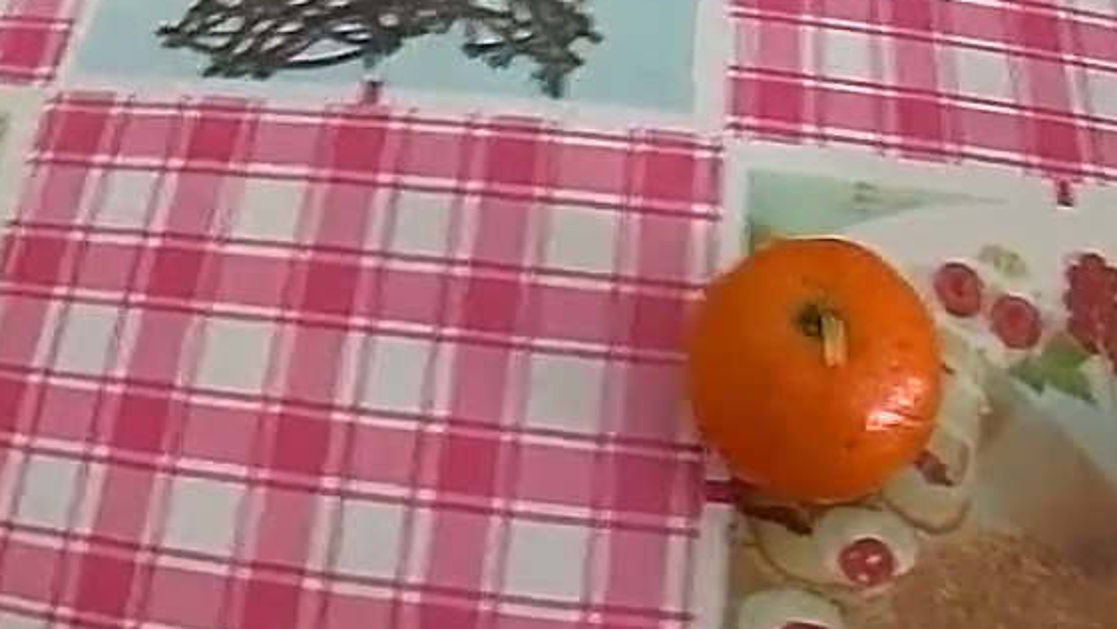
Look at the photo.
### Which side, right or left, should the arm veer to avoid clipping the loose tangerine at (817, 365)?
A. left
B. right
A

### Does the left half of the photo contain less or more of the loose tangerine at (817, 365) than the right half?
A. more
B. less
B

